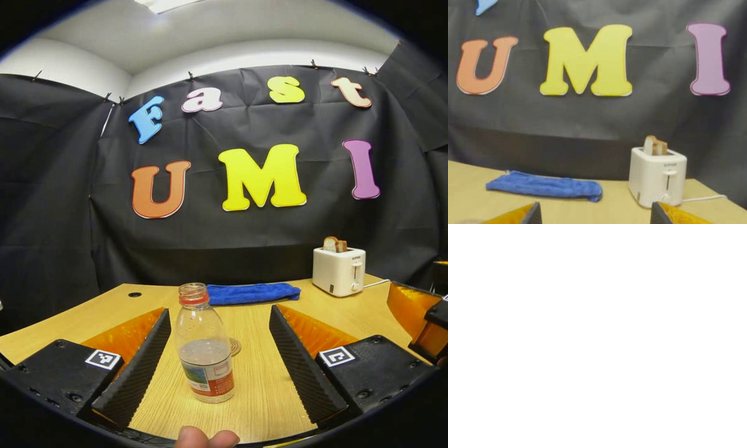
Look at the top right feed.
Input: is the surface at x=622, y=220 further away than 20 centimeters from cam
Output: yes
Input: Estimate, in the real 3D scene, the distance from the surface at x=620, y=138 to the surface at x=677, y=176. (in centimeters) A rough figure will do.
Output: about 29 centimeters
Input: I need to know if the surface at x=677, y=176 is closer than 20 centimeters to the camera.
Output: no
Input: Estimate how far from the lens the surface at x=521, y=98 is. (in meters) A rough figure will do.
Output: about 0.84 meters
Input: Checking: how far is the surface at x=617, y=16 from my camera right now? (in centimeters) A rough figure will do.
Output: about 82 centimeters
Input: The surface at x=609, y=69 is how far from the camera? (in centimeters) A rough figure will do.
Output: about 80 centimeters
